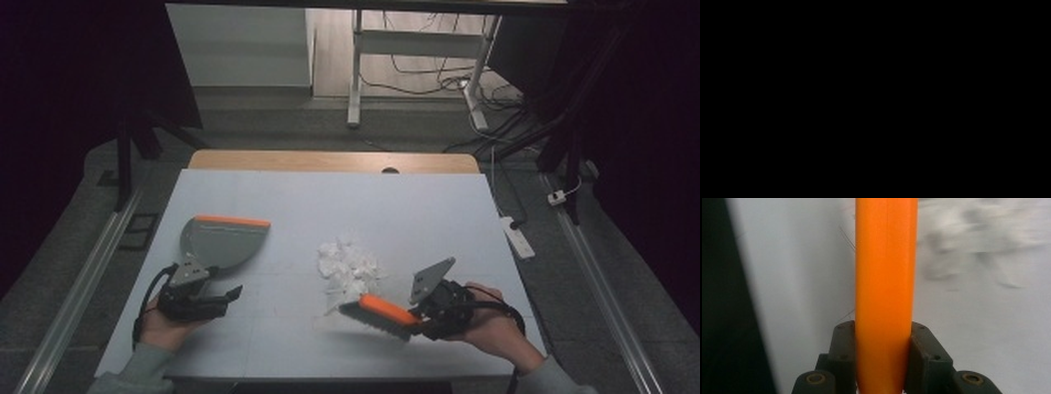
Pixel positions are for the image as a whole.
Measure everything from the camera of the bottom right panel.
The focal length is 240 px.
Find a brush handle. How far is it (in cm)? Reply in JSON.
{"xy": [886, 306], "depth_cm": 8.7}
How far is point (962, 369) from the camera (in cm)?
18.0
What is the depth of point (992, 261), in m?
0.194
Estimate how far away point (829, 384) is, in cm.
6.9
